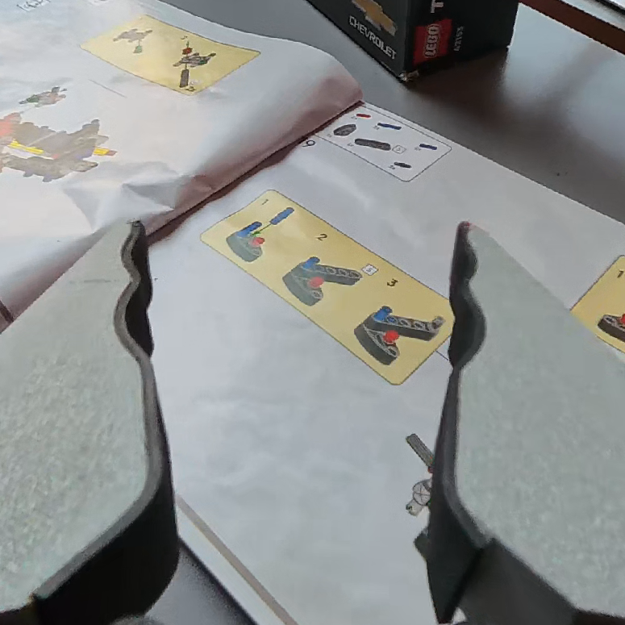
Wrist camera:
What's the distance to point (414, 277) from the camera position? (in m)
That's 0.235 meters.
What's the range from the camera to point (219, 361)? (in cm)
The depth is 21.6 centimeters.
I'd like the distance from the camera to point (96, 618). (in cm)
Estimated at 6.8 centimeters.
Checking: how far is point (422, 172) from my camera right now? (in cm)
The depth is 27.2 centimeters.
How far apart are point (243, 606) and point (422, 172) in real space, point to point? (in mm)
It's about 181 millimeters.
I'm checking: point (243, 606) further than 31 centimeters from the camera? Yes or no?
No.
